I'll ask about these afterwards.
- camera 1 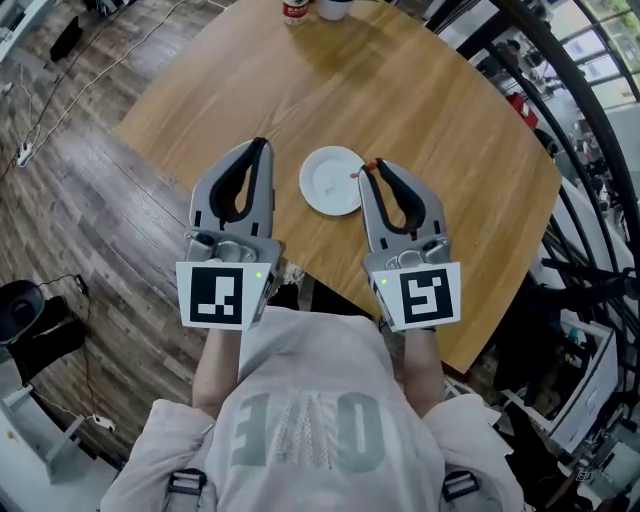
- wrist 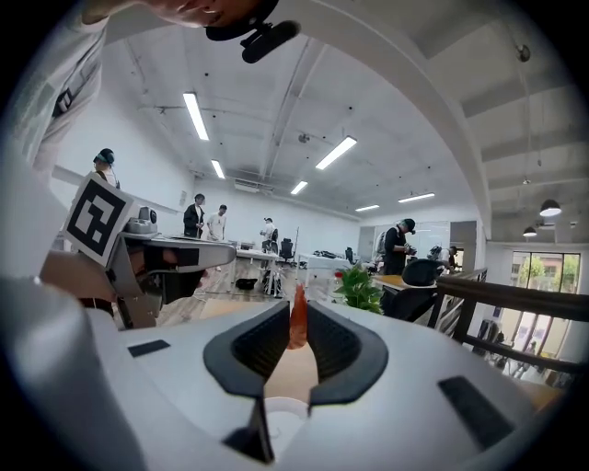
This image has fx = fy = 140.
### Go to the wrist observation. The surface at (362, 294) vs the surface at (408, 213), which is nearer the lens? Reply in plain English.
Looking at the surface at (362, 294) and the surface at (408, 213), what sits nearer the lens is the surface at (362, 294).

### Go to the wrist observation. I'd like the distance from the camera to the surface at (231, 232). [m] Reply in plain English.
The estimated depth of the surface at (231, 232) from the camera is 5.15m.

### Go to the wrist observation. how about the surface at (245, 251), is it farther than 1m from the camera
Yes

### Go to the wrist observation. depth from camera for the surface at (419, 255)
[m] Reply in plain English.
Measured from the camera, the surface at (419, 255) is 3.94m away.

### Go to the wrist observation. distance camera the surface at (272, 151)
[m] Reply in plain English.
The camera depth at the surface at (272, 151) is 3.54m.

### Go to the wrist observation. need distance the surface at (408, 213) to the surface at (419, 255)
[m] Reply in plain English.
The Euclidean distance from the surface at (408, 213) to the surface at (419, 255) measures 1.57m.

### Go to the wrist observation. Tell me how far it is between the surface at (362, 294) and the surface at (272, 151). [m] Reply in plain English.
Taking depth into account, the surface at (362, 294) and the surface at (272, 151) are 4.09m apart.

